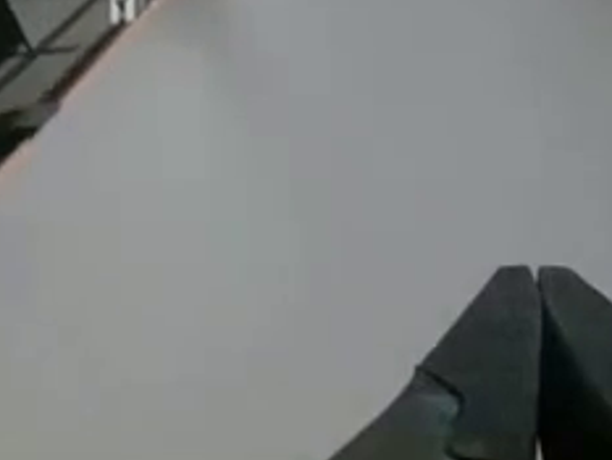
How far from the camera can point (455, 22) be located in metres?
0.48

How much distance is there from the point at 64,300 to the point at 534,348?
31.4 cm

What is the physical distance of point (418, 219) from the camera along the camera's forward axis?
0.34m

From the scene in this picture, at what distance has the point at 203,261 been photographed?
14.31 inches

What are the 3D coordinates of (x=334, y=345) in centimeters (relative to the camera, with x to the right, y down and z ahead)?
(1.1, 3.9, 29.9)

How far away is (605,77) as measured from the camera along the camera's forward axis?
0.39m

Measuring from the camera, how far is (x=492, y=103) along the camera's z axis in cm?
39.7

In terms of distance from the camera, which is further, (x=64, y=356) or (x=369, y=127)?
(x=369, y=127)

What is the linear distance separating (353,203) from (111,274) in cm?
10.4

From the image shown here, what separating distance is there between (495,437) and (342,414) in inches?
8.46

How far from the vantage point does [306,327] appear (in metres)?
0.31

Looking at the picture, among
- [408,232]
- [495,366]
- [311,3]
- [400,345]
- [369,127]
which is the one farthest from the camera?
[311,3]

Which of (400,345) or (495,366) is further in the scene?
(400,345)

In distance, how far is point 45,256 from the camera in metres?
0.41

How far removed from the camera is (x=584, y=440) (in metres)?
0.08

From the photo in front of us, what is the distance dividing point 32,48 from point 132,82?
9.635 feet

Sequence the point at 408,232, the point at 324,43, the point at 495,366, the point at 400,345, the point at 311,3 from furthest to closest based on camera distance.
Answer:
the point at 311,3
the point at 324,43
the point at 408,232
the point at 400,345
the point at 495,366

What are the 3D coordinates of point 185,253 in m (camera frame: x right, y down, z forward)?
(-0.048, 0.009, 0.373)

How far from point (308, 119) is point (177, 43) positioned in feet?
0.56

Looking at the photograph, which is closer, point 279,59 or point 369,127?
point 369,127

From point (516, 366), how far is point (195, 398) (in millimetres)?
236

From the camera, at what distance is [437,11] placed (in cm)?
49.7

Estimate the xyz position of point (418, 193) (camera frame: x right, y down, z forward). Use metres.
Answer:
(0.048, -0.016, 0.357)
